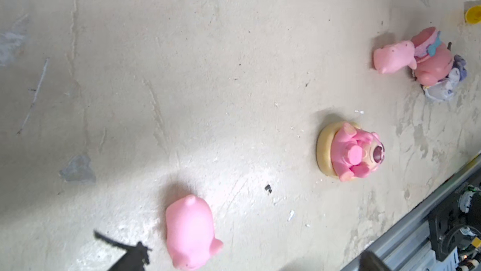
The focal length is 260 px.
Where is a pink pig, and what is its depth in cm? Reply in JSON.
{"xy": [194, 244], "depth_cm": 16.0}
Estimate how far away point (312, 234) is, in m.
0.246
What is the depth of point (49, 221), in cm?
14.4
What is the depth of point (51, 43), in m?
0.142
